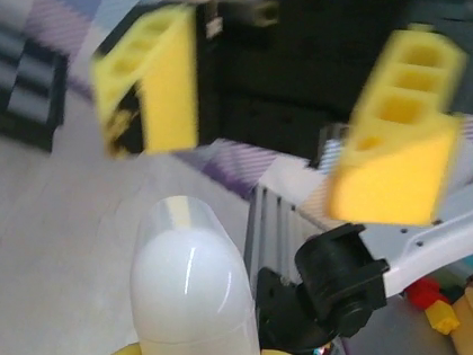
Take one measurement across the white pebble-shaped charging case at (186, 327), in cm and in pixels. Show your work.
Real size ≈ 2.0 cm
Opposite edges: (136, 334), (256, 318)
Apparent size = sqrt((256 - 136)^2 + (334 - 318)^2) = 121 px
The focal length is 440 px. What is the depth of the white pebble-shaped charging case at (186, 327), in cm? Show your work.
Distance from the camera = focal length * real size / apparent size = 440 * 2.0 / 121 = 7.3 cm
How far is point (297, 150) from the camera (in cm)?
19.3
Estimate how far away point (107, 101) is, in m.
0.143
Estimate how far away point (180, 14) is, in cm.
16.3
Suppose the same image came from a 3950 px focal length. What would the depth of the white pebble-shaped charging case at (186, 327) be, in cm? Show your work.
Distance from the camera = focal length * real size / apparent size = 3950 * 2.0 / 121 = 65.3 cm
